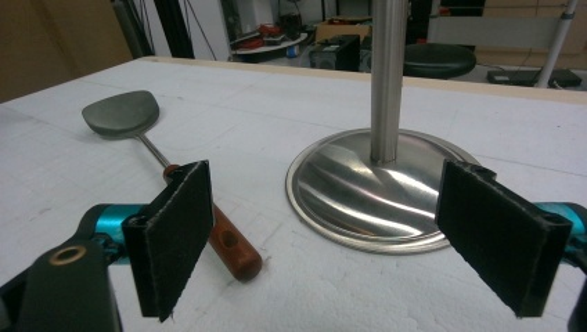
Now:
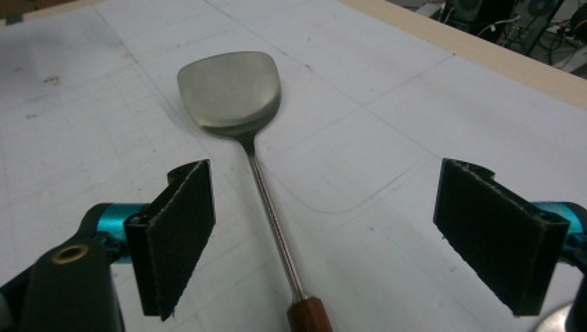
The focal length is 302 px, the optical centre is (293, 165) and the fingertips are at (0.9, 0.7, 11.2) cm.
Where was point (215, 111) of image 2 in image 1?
[113, 125]
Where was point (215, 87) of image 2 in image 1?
[111, 114]
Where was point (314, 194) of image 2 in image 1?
[185, 144]
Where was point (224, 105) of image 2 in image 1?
[120, 121]
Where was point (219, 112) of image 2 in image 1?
[116, 125]
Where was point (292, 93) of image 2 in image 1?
[169, 110]
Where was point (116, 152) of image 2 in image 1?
[39, 164]
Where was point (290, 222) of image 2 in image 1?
[170, 158]
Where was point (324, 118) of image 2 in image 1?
[190, 115]
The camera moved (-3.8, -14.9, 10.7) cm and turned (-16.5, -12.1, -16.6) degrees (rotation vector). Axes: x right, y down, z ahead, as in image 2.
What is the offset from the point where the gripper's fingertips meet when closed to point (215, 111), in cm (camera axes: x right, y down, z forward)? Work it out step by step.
Same point in image 1: (113, 125)
Lens distortion: small
With the camera's turn undone = (113, 125) rotated by (16.5, 12.1, 16.6) degrees = (208, -3)
Shift in y = -3 - 111 = -114 px
Pixels from centre = -3 - 165 = -168 px
Depth = (focal length * move down - pixels from centre * move ahead) / shift = (302 * (-14.9) - (-168) * 10.7) / (-114) = (-4499.8 - (-1797.6)) / (-114) = -2702.2 / (-114) = 23.7 cm
Right of the camera = (x - centre x) * depth / focal length = (215 - 293) * 23.7 / 302 = -6.1 cm
Down from the camera = (y - centre y) * depth / focal length = (111 - 165) * 23.7 / 302 = -4.2 cm
From the fingertips = (right, down, depth) - fingertips = (-6.1, -4.2, 23.7) - (0.9, 0.7, 11.2) = (-7.0, -4.9, 12.5) cm
Is that point where the fingertips would close? no
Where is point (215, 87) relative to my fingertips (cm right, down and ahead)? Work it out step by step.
Same point in image 1: (111, 114)
Lens distortion: small
With the camera's turn undone = (111, 114) rotated by (16.5, 12.1, 16.6) degrees = (208, -16)
Shift in y = -16 - 87 = -103 px
Pixels from centre = -16 - 165 = -181 px
Depth = (focal length * move down - pixels from centre * move ahead) / shift = (302 * (-14.9) - (-181) * 10.7) / (-103) = (-4499.8 - (-1936.7)) / (-103) = -2563.1 / (-103) = 24.9 cm
Right of the camera = (x - centre x) * depth / focal length = (215 - 293) * 24.9 / 302 = -6.4 cm
Down from the camera = (y - centre y) * depth / focal length = (87 - 165) * 24.9 / 302 = -6.4 cm
From the fingertips = (right, down, depth) - fingertips = (-6.4, -6.4, 24.9) - (0.9, 0.7, 11.2) = (-7.3, -7.1, 13.7) cm
Is that point where the fingertips would close? no
